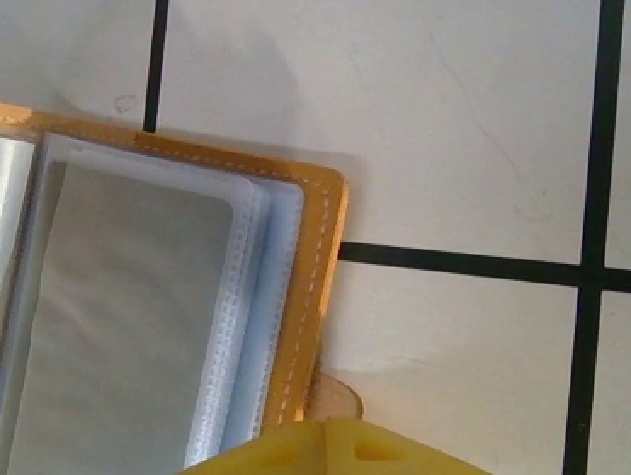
### Estimate depth: the spot at (x=82, y=429).
[a] 150 mm
[b] 101 mm
[c] 221 mm
[d] 325 mm
[a] 150 mm

### Does the spot at (x=211, y=358) lie farther from the camera than the spot at (x=143, y=91)?
[a] No
[b] Yes
[a] No

### Report the depth value at the spot at (x=337, y=358).
[a] 138 mm
[b] 245 mm
[a] 138 mm

### Looking at this photo, is the spot at (x=499, y=358) or the spot at (x=7, y=353) farther from where the picture was taken?
[a] the spot at (x=7, y=353)
[b] the spot at (x=499, y=358)
[a] the spot at (x=7, y=353)

